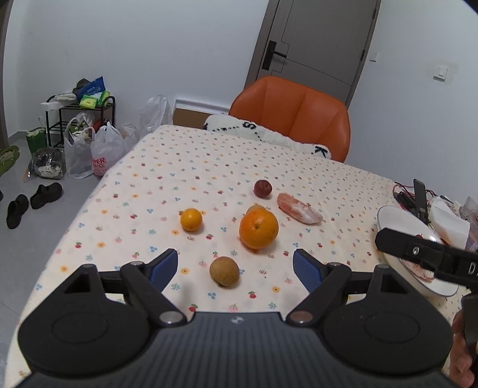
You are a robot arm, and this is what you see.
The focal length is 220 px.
<question>So how far away from us is the brown round fruit near (263, 187) in this picture? A rough figure will do. Reply in plain English.</question>
<answer>The range from the camera to the brown round fruit near (263, 187) is 13 in.</answer>
<question>Not the length, the width: how wide is the brown round fruit near (263, 187)? A rough figure will do. Reply in plain English.</question>
<answer>Side to side, the width of the brown round fruit near (263, 187) is about 1 in.</answer>
<question>Report the depth value at the rack. A rough figure will do. Reply in plain English.</question>
<answer>The camera is separated from the rack by 59 in.</answer>
